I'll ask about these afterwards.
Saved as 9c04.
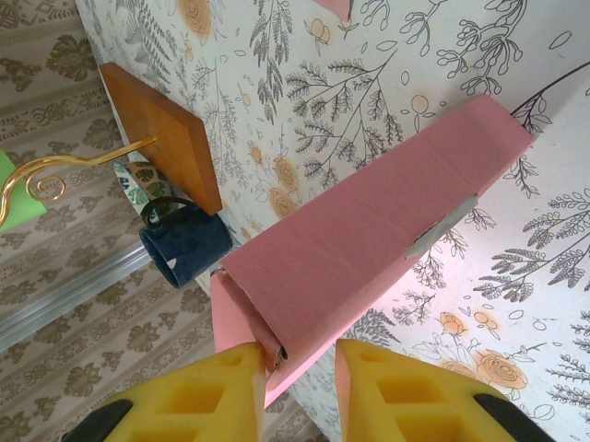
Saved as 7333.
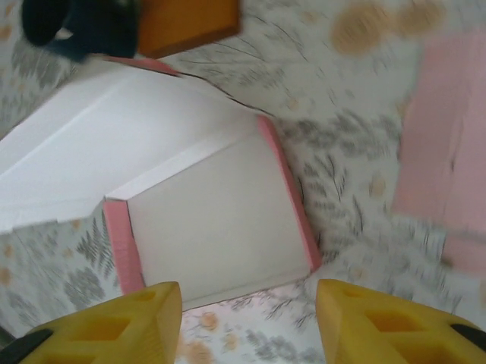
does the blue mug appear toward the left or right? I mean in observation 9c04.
left
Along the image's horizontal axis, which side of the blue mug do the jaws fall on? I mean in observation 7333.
right
